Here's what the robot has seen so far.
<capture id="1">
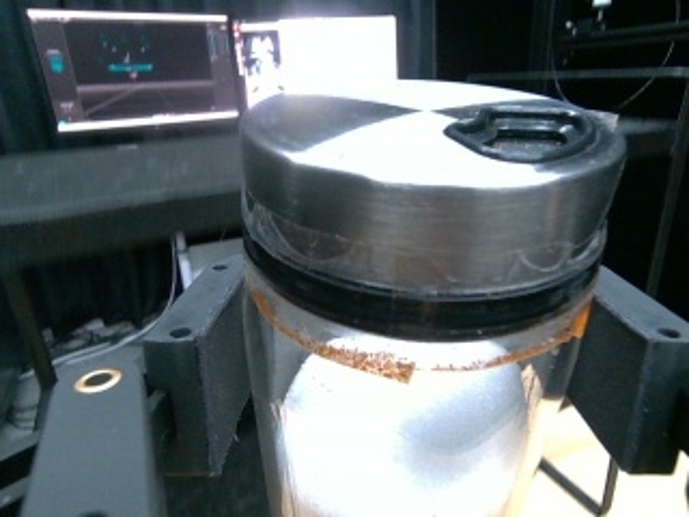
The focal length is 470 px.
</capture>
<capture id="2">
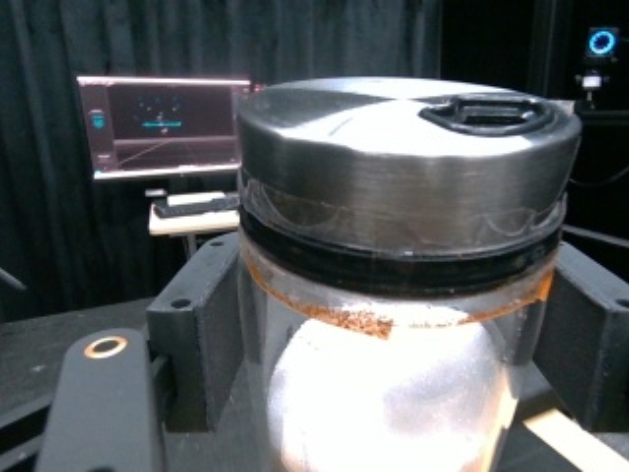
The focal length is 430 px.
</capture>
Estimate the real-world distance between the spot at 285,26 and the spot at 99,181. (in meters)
1.11 m

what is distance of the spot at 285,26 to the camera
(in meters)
2.04 m

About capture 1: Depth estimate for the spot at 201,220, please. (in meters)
0.18 m

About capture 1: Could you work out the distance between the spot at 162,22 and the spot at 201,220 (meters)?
1.88 m

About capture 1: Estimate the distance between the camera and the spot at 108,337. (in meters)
2.03 m

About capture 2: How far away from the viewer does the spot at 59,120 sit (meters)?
1.82 m

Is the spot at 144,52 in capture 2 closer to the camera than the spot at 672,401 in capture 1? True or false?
false

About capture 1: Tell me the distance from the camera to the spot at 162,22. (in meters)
1.73 m

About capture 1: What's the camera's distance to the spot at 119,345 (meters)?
1.95 m

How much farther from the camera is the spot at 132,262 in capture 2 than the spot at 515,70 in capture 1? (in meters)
0.67 m

